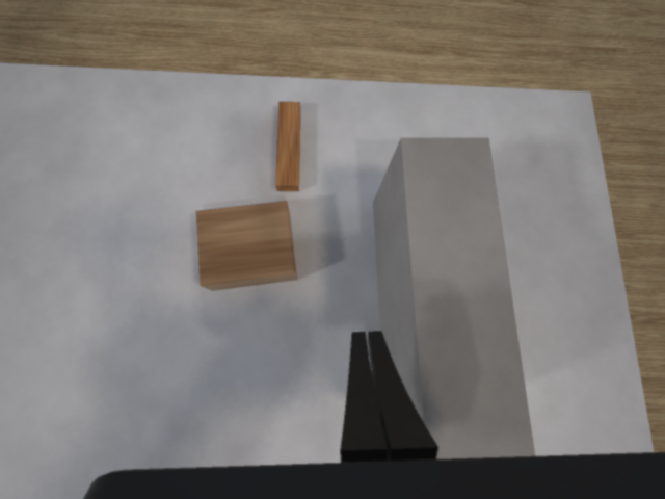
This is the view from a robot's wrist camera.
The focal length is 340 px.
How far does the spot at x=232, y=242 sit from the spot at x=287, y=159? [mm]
83 millimeters
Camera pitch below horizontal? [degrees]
76 degrees
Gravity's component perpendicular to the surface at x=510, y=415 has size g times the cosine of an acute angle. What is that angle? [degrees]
0 degrees
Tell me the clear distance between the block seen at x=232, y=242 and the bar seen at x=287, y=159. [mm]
19 millimeters
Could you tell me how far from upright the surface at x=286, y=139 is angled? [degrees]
90 degrees
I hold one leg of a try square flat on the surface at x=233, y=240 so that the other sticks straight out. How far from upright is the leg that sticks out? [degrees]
0 degrees
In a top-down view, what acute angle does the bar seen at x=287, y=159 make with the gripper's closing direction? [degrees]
88 degrees
